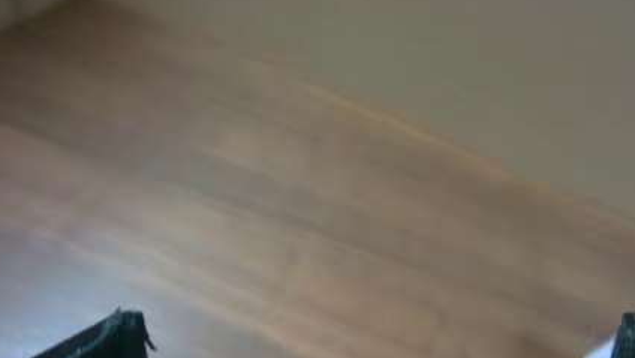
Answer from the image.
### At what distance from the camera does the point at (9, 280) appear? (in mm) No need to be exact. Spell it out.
Four hundred sixty-one millimetres.

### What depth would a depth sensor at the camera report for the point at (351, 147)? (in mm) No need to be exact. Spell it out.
Six hundred fifty-one millimetres.

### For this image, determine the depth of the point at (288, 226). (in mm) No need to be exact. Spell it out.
Five hundred forty-nine millimetres.

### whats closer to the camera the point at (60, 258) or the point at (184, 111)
The point at (60, 258).

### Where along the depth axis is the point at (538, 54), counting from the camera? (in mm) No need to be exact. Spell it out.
Five hundred seventy-six millimetres.

